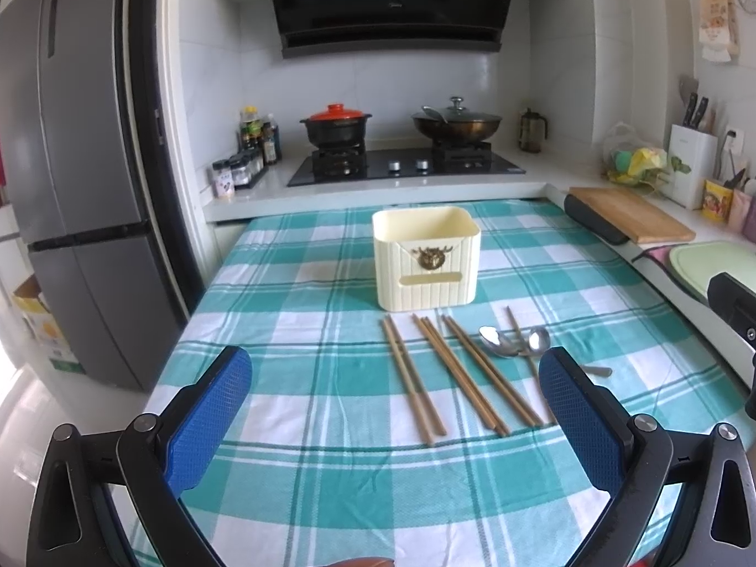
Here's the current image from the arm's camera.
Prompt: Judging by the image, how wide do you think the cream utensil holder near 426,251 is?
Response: 6 inches

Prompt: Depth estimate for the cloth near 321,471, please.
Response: 12 inches

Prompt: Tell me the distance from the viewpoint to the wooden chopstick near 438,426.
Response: 14 inches

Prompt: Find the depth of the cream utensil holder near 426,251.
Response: 19 inches

